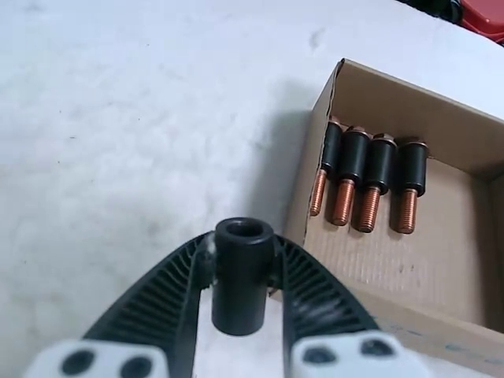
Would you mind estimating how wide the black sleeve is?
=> 20mm
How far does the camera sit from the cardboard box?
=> 234mm
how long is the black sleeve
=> 44mm
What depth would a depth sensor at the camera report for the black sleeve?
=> 124mm
